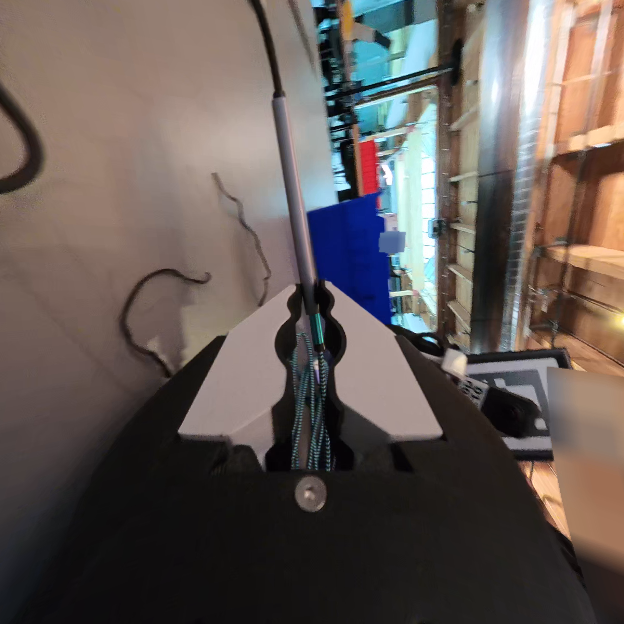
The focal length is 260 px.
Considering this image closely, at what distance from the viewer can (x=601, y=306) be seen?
3.099 metres

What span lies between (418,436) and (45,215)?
4.27 inches

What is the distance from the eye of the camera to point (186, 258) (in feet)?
0.383

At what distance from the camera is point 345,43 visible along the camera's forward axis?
2631 millimetres

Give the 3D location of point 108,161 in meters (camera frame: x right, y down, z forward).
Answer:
(-0.066, -0.049, 0.085)

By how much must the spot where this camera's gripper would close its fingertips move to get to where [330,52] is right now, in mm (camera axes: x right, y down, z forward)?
(232, -3214, 3106)

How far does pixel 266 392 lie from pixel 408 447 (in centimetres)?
3.8

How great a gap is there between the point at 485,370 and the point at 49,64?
0.810 m

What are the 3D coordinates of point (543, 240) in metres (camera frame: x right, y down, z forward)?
(3.252, -1.002, 3.677)

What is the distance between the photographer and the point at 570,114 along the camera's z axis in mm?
3104

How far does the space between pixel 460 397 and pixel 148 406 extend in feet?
0.277

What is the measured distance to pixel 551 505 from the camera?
3.920 metres

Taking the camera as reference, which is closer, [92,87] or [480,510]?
[480,510]

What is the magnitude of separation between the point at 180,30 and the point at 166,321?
0.467 feet

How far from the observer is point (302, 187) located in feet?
1.155

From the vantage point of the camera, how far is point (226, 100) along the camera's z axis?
165mm

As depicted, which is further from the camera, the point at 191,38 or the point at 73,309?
the point at 191,38

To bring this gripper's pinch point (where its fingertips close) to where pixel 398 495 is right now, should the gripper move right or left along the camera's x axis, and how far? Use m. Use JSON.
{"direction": "right", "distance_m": 0.016}

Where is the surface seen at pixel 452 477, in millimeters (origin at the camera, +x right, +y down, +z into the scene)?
(30, 35, 55)

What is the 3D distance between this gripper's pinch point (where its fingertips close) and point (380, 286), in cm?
24.4

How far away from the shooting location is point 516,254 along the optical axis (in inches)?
138.66

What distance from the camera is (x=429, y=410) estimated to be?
0.069m

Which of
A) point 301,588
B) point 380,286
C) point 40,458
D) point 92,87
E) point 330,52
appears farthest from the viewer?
point 330,52

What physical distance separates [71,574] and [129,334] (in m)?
0.060

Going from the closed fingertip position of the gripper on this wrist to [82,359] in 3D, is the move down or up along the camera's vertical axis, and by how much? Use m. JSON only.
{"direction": "down", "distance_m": 0.029}

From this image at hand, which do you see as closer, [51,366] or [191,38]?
[51,366]

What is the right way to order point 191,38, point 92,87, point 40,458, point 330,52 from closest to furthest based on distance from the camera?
point 40,458
point 92,87
point 191,38
point 330,52
